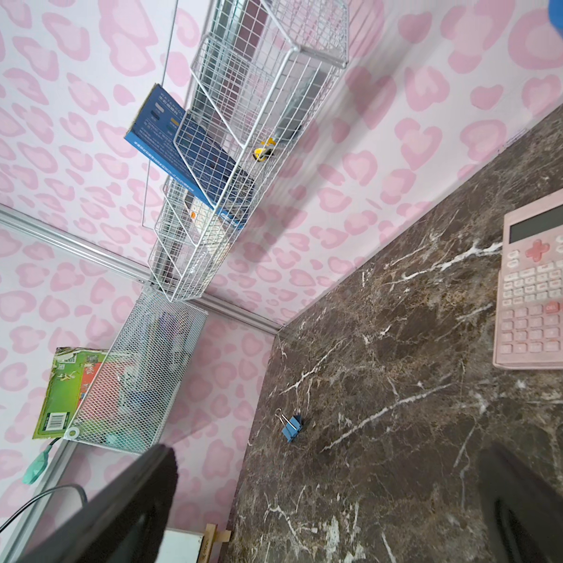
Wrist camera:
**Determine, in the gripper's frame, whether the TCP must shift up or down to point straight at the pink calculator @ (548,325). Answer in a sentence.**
In gripper coordinates, pointing straight at the pink calculator @ (548,325) requires the gripper to move down.

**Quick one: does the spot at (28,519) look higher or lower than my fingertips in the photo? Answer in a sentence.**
The spot at (28,519) is lower in the photo.

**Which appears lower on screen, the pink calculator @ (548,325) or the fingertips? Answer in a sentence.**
The fingertips are lower in the photo.

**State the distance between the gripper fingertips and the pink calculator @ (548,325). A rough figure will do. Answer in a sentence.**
Right now, the pink calculator is 256 millimetres from the gripper tips.

